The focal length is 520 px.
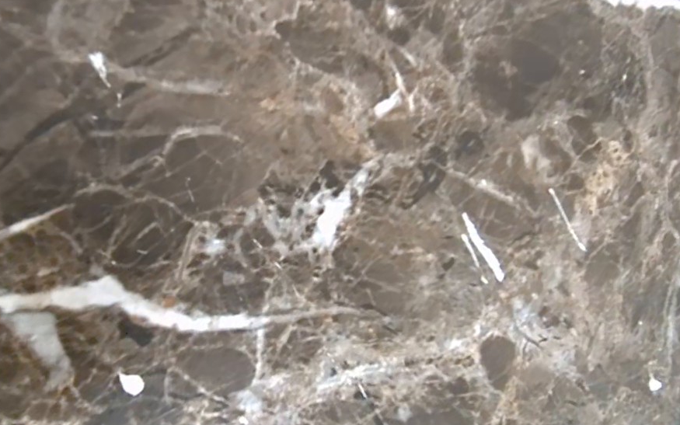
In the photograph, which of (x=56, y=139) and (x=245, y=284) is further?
(x=245, y=284)

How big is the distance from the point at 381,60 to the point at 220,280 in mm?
80

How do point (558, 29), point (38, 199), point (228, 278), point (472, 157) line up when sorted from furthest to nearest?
point (558, 29) → point (472, 157) → point (228, 278) → point (38, 199)

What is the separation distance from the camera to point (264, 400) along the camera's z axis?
0.452 ft

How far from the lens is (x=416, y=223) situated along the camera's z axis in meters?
0.169

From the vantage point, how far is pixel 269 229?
14.0 cm

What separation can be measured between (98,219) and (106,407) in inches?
1.65

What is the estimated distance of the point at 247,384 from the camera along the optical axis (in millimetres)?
135

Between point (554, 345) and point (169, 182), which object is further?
point (554, 345)

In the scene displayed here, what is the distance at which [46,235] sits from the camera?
10.9 centimetres

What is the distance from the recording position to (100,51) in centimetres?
11.8

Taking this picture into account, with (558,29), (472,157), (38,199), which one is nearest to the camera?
(38,199)

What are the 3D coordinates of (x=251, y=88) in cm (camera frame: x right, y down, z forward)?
(-2.5, -3.1, 13.9)

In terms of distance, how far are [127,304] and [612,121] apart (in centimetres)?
19.2

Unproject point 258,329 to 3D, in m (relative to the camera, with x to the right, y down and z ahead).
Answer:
(-0.023, 0.029, 0.138)

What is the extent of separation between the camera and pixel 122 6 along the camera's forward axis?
121 millimetres

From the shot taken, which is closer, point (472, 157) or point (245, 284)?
point (245, 284)

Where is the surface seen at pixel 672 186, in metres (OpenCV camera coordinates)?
(0.131, -0.010, 0.243)

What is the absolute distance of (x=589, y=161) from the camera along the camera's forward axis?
8.47 inches

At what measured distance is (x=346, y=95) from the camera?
0.512 feet

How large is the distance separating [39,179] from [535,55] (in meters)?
0.169

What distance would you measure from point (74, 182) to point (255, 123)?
49 millimetres

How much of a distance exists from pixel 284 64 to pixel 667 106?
17.6 centimetres
